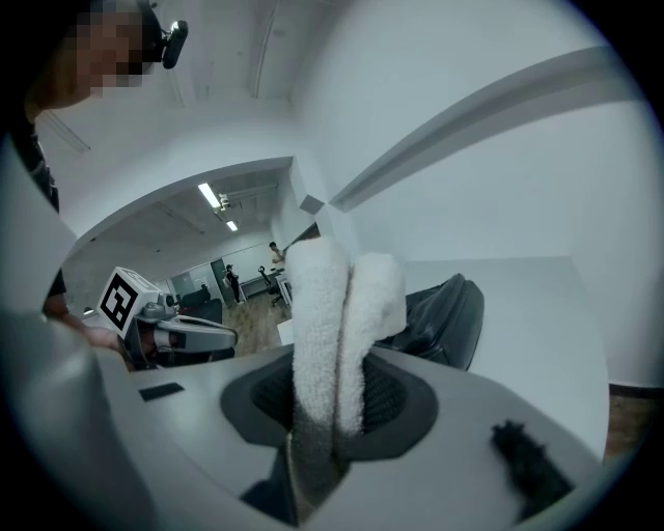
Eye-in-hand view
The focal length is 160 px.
(1) Locate the backpack with one point. If something is missing from the image, reply "missing".
Solution: (446, 316)
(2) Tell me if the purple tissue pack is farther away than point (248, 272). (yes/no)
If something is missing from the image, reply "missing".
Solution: missing
